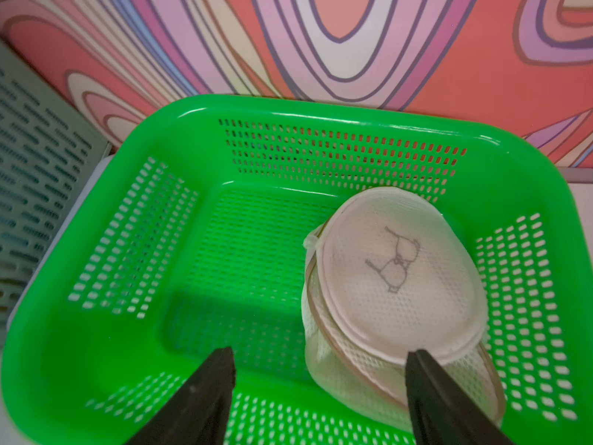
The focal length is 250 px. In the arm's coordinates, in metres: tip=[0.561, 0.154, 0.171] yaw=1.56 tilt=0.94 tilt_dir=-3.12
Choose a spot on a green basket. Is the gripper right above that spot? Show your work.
Green basket: at (170, 277)
Where the gripper would land: (332, 363)
Error right in the image ≈ -0.174 m
Error up in the image ≈ 0.074 m
Image right, in the arm's axes = (cos(yaw), sin(yaw)) = (cos(1.56), sin(1.56)) = (0.011, 1.000)
Image up, in the arm's axes = (-sin(yaw), cos(yaw)) = (-1.000, 0.011)
Move = error right × image right + error up × image up = -0.174 × (0.011, 1.000) + 0.074 × (-1.000, 0.011) = (-0.076, -0.173) m
Target = tip + move = (0.561, 0.154) + (-0.076, -0.173) = (0.485, -0.019) m
Distance to move = √((-0.076)² + (-0.173)²) = 0.189 m
Lined up (within 0.02 m)? 0.189 ≥ 0.02, so no
